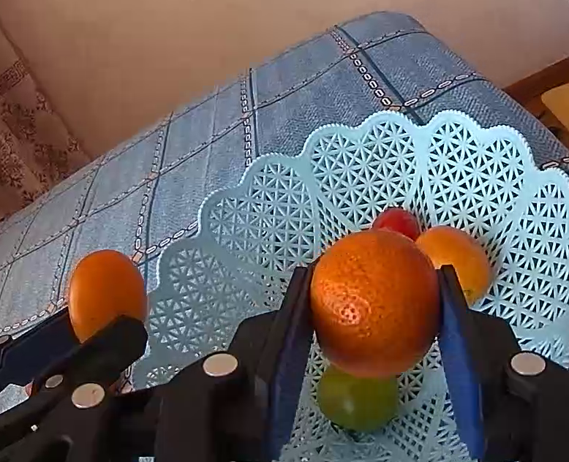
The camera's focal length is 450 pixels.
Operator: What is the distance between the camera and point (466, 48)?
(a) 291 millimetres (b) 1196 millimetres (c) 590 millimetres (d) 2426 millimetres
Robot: b
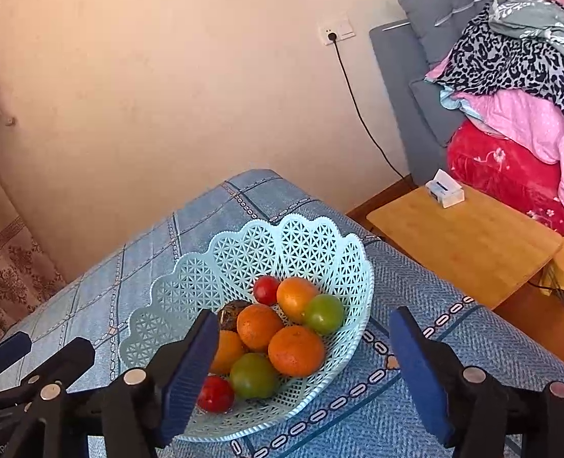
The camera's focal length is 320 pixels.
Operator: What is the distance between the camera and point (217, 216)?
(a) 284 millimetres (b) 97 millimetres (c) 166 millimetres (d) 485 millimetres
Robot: d
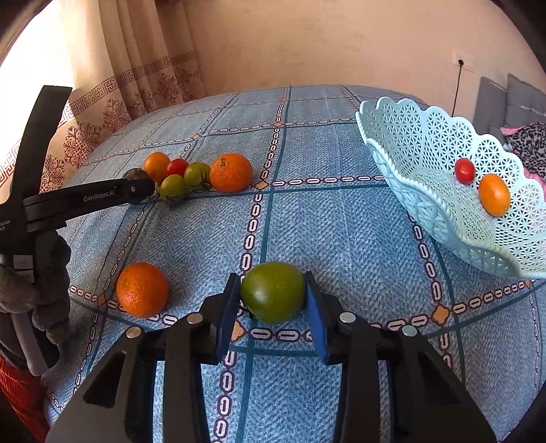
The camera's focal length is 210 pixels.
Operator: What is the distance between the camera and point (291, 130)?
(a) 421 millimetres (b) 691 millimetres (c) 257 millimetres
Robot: c
